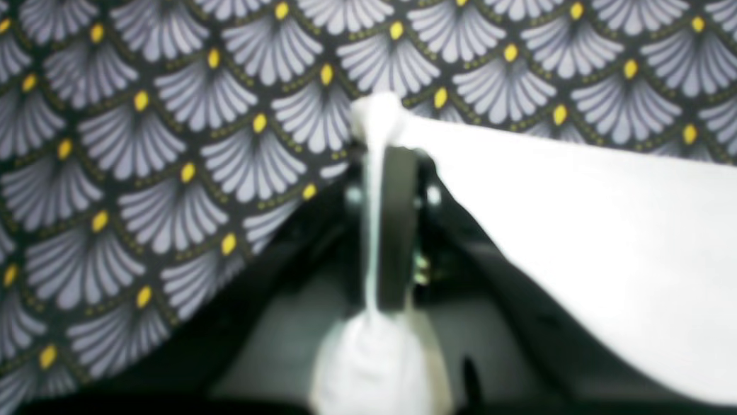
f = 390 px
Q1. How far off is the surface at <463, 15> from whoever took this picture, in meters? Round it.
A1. 0.13 meters.

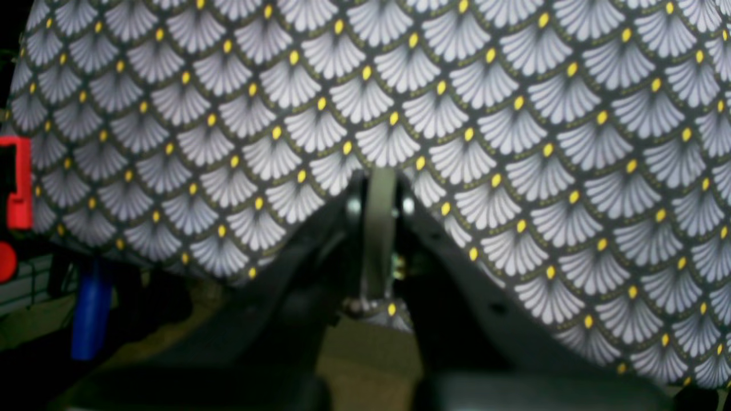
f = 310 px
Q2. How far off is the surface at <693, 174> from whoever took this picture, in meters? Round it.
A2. 0.15 meters.

